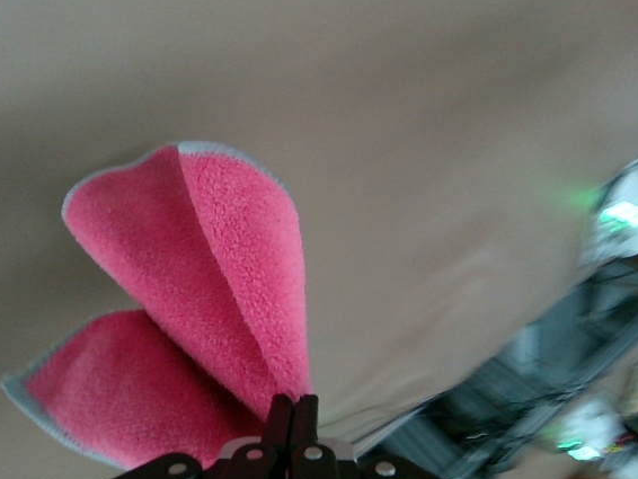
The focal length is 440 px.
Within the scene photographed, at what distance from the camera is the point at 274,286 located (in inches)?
6.81

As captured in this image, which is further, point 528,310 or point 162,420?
point 528,310

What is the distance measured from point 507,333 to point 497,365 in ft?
0.259

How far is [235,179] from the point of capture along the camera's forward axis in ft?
0.622

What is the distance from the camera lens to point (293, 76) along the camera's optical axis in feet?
1.623

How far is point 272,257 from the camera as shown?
18.0 centimetres

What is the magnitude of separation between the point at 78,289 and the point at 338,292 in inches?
13.85

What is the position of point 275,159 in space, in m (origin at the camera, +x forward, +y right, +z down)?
(0.523, -0.052, -0.095)

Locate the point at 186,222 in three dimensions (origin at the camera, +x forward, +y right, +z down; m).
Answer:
(0.217, -0.066, -0.008)

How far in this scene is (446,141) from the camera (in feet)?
2.139

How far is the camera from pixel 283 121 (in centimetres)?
51.0

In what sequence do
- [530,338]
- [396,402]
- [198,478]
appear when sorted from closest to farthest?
[198,478] < [396,402] < [530,338]

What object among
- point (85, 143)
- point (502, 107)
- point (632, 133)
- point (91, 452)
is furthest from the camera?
point (632, 133)

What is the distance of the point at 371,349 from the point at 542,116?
0.498 metres

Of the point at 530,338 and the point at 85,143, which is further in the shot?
the point at 530,338

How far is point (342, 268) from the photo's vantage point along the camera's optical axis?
2.126ft

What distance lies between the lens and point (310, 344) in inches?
26.44

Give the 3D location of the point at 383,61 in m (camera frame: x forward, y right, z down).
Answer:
(0.549, 0.081, -0.221)

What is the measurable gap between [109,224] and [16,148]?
0.783 feet

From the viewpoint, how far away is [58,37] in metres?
0.373

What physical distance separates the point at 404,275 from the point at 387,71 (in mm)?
325

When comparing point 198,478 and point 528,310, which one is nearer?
point 198,478

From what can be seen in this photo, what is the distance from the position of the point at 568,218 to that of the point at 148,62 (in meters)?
0.880
